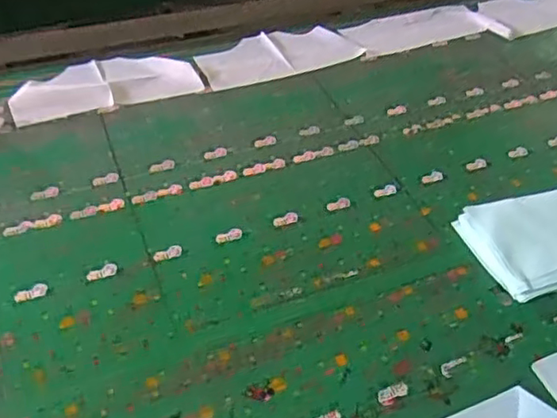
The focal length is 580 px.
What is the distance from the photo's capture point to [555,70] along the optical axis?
104.2 cm

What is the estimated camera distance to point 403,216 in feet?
2.49

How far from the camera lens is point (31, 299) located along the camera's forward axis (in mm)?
636

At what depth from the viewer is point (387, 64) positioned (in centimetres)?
103.0

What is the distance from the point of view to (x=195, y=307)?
25.17 inches

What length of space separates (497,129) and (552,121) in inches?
3.85

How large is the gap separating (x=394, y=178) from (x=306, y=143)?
0.14 metres

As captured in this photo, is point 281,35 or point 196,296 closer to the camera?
point 196,296

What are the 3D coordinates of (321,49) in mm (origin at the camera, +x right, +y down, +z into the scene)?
(78, -286, 1049)

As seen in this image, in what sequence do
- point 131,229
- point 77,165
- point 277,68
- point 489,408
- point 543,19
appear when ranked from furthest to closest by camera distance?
point 543,19, point 277,68, point 77,165, point 131,229, point 489,408

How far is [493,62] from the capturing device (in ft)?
3.46

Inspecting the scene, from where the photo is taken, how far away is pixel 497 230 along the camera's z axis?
717 millimetres

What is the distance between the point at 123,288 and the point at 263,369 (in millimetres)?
185

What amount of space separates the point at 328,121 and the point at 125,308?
434mm

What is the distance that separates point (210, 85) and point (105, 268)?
1.282ft

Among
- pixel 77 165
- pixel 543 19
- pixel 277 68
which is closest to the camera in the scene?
pixel 77 165

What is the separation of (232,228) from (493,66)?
0.61 metres

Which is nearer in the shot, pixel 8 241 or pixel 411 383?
pixel 411 383

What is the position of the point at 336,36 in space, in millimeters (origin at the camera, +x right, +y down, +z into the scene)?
(107, -320, 1082)

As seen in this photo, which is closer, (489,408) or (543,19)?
(489,408)

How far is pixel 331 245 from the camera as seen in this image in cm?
71.5

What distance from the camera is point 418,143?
2.883 feet

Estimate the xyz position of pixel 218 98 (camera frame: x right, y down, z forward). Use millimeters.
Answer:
(-94, -172, 917)
